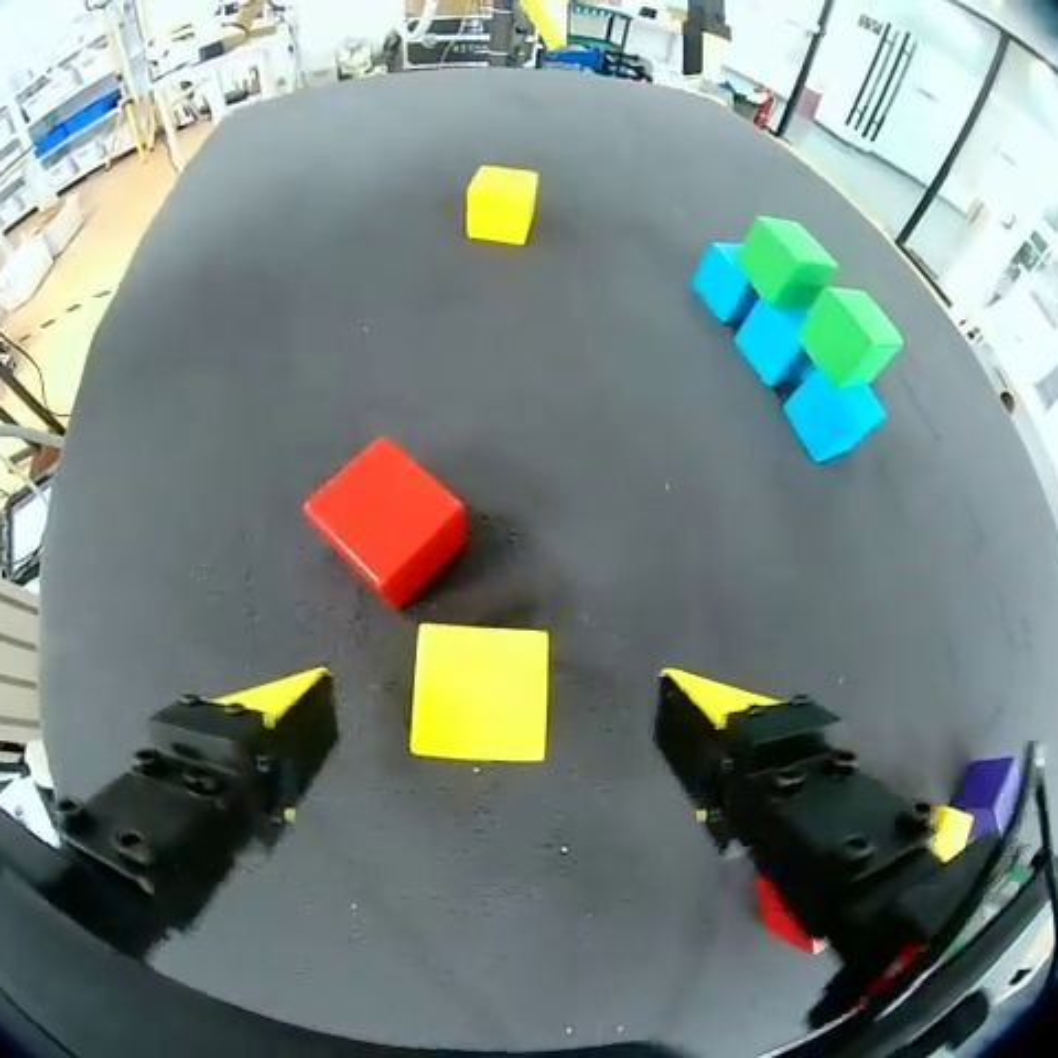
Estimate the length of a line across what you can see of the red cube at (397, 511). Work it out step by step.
Actual span ≈ 2.9 cm
Opposite edges: (348, 561), (432, 477)
Span in pixels = √((432 − 348)² + (561 − 477)²) = 119 px
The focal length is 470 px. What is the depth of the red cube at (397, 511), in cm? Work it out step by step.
Depth = focal length × actual span / span in pixels = 470 × 2.9 / 119 = 11.5 cm
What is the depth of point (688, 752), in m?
0.077
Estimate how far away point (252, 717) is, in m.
0.069
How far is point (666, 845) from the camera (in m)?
0.106
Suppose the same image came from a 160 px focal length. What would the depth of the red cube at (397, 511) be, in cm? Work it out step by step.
Depth = focal length × actual span / span in pixels = 160 × 2.9 / 119 = 3.9 cm
